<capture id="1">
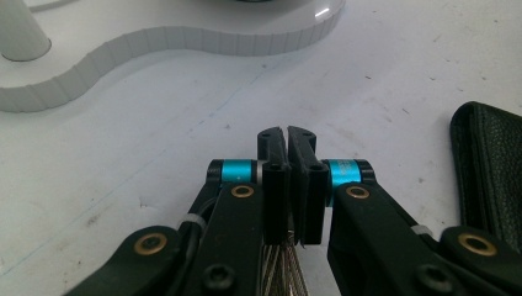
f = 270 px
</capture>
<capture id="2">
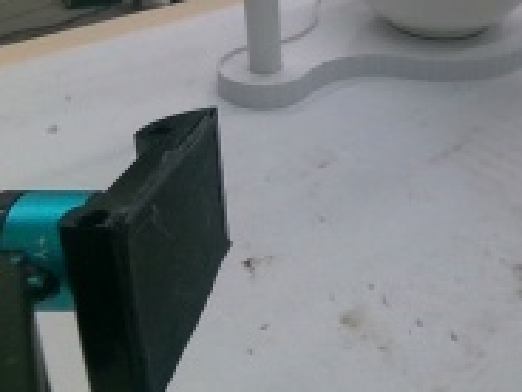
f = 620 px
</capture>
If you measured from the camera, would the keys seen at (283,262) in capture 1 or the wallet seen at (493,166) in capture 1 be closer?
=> keys
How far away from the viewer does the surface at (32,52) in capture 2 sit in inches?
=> 17.2
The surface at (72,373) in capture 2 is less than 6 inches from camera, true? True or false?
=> False.
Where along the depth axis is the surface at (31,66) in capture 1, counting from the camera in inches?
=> 4.8
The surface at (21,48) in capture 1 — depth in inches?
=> 4.7
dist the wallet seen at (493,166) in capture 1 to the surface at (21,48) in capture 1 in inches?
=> 8.8
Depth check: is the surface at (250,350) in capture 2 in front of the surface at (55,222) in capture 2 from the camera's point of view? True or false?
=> False.
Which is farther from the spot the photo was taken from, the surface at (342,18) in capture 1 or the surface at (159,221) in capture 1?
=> surface at (342,18) in capture 1
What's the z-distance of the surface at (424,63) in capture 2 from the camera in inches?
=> 14.8
